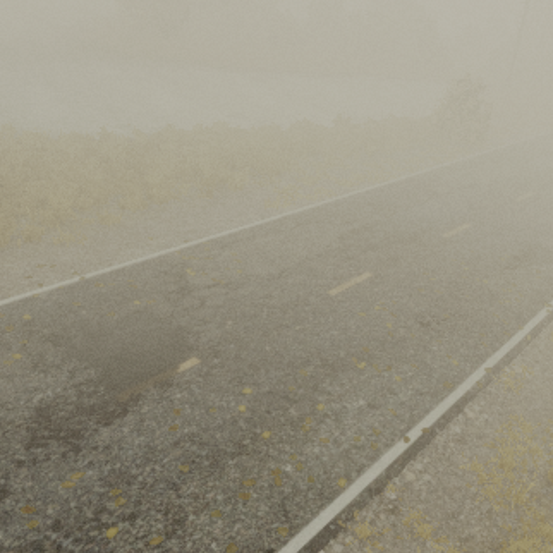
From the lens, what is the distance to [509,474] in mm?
7914

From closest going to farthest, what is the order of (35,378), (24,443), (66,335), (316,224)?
(24,443) → (35,378) → (66,335) → (316,224)

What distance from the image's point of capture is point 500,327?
1154cm

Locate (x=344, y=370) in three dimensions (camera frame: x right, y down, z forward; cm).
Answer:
(123, 170, 970)

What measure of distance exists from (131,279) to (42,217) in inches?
140

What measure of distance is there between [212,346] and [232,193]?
800 centimetres

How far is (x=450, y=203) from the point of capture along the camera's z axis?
58.0 feet

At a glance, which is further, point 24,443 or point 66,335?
point 66,335

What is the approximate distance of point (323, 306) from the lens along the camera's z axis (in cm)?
1149

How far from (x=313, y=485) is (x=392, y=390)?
263 centimetres

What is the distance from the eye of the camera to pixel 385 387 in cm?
939

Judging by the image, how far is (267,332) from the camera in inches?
414

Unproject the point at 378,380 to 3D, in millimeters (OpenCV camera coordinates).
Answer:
(1837, 1863, 9540)

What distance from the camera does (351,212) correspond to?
16297 mm

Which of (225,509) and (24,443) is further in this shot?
(24,443)

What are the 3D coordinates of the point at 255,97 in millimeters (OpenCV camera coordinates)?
(-742, -8364, 29287)

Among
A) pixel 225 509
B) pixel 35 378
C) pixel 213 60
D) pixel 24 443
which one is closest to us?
pixel 225 509

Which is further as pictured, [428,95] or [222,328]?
[428,95]

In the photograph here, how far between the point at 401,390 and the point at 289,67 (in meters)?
29.4

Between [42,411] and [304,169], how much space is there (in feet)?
44.1

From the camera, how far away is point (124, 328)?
406 inches

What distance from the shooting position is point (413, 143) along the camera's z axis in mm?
24255

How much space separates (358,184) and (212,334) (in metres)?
10.2
